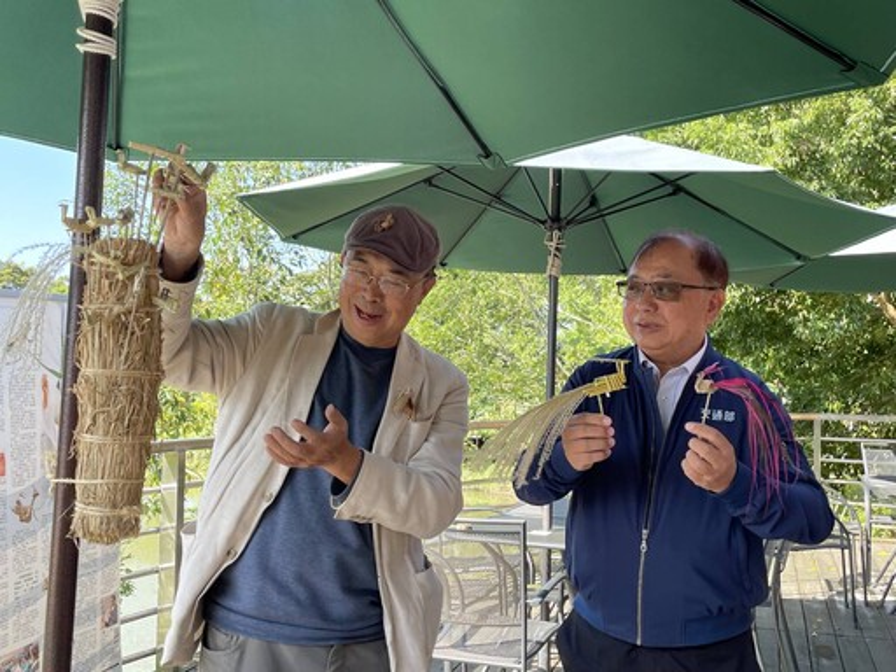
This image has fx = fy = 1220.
For this image, determine the depth of the umbrella rib located at (x=735, y=219). -> ~4.8 meters
What's the depth of the eyeglasses located at (x=655, y=289) in this frame? -> ~2.6 meters
For the log: distance between the brown flat cap located at (x=396, y=237) and the blue sleeve located at (x=781, y=494)? -> ~0.9 meters
Can you tell me which is farther away, the grass woven figure located at (x=119, y=356) or the brown flat cap located at (x=396, y=237)? -> the brown flat cap
How far away does the umbrella pole located at (x=552, y=308) sit from the point where this was shot? -> ~4.8 meters
